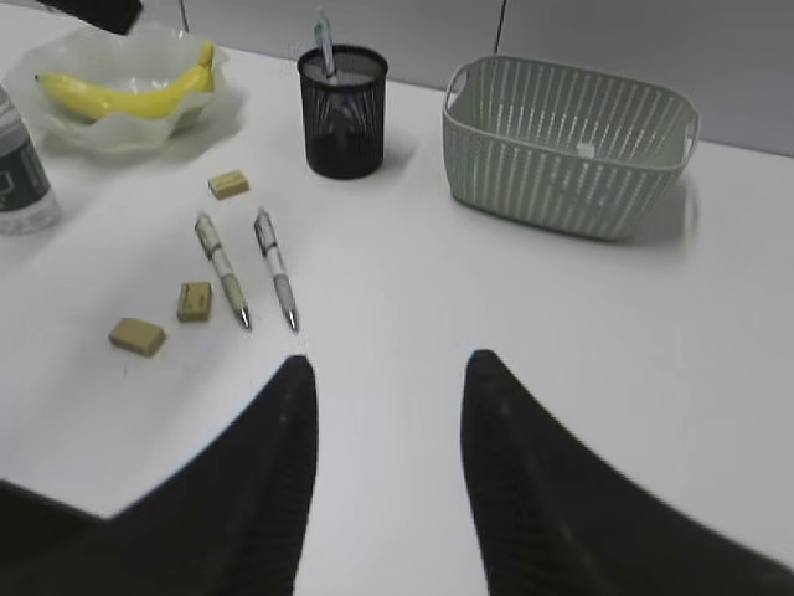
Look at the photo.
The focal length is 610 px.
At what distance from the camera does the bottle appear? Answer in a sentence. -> The depth is 485 millimetres.
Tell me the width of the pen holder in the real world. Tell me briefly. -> Something like 73 millimetres.
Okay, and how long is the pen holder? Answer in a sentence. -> That's around 123 millimetres.
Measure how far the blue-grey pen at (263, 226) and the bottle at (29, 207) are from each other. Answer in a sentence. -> It's about 181 millimetres.
